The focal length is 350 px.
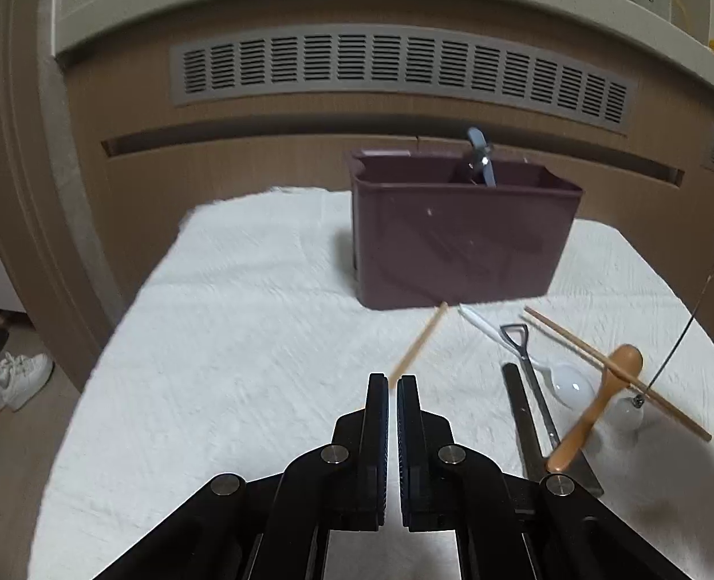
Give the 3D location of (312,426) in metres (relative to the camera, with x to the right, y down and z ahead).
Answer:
(-0.028, 0.081, 0.199)

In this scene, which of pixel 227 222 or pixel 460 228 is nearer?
pixel 460 228

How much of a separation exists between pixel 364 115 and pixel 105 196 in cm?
40.0

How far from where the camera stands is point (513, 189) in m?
0.221

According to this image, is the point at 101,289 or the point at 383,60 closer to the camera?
the point at 383,60

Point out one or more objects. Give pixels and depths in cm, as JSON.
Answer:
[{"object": "shovel-handled spoon", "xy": [531, 378], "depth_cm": 22.0}, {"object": "vent", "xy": [399, 68], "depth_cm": 32.5}, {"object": "dark flat spatula", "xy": [525, 430], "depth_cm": 18.5}, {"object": "cloth-covered table", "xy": [244, 332], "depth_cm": 25.8}, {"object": "wooden spoon", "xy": [600, 401], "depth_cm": 19.5}, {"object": "chopstick", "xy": [417, 344], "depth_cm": 25.1}]

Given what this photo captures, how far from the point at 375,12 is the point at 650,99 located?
0.376 m

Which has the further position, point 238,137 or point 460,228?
point 238,137

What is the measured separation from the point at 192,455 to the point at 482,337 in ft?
0.721

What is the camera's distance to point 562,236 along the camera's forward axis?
253mm

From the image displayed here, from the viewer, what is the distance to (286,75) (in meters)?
0.334

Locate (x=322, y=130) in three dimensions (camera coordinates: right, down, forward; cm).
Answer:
(-4.4, -18.8, 38.5)

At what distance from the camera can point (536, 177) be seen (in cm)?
29.0

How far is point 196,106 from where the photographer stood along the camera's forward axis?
353 millimetres

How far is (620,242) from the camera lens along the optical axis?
377mm

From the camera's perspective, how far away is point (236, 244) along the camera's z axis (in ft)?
1.167

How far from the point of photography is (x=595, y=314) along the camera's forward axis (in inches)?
10.67

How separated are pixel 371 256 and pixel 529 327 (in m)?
0.142
